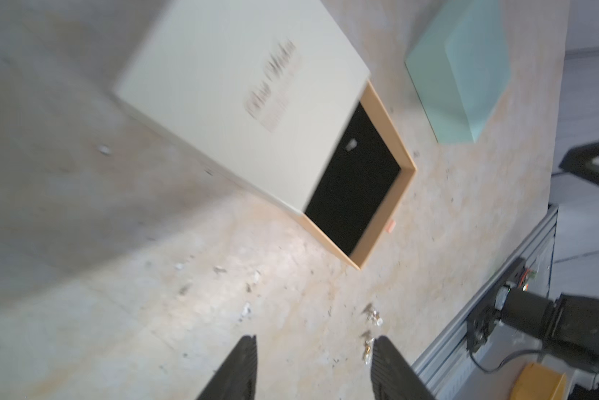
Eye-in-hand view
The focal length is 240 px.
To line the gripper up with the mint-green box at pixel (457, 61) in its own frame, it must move 0.096m up.
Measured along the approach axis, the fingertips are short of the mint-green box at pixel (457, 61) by 0.159m.
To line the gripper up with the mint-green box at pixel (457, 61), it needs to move 0.119m to the right.
